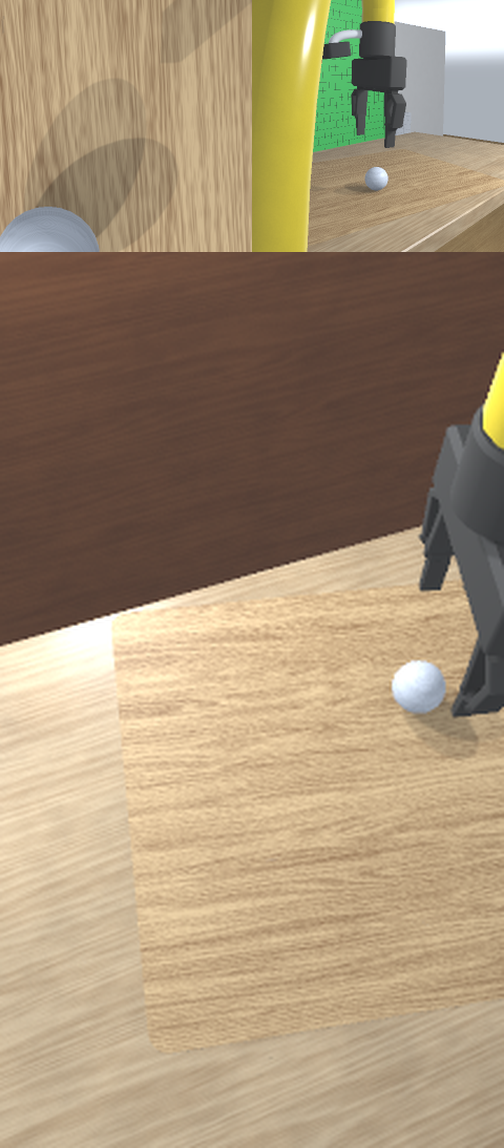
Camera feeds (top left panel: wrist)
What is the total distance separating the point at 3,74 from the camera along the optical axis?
0.754 ft

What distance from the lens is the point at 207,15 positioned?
236 mm

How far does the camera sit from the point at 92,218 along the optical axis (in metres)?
0.24

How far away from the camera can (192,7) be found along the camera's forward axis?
0.23m

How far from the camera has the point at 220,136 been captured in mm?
241
